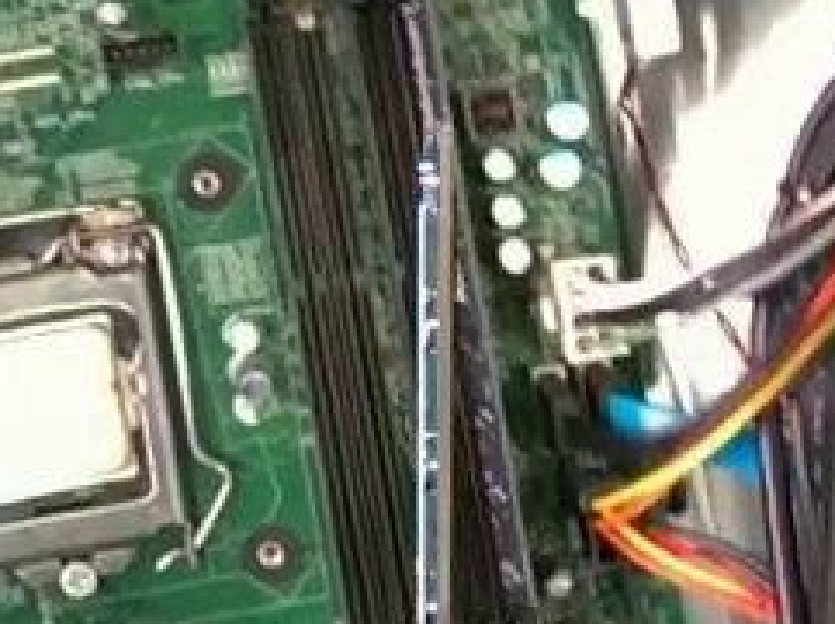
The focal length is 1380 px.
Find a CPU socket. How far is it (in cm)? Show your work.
Location: (46, 317)
Edge pixels: (25, 219), (100, 568)
Size in pixels = sqrt((100 - 25)^2 + (568 - 219)^2) = 357 px
Actual size ≈ 7.0 cm
Distance from the camera = focal length * actual size / size in pixels = 1380 * 7.0 / 357 = 27.1 cm
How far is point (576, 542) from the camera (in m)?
0.28
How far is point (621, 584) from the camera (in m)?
0.28
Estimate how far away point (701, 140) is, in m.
0.30
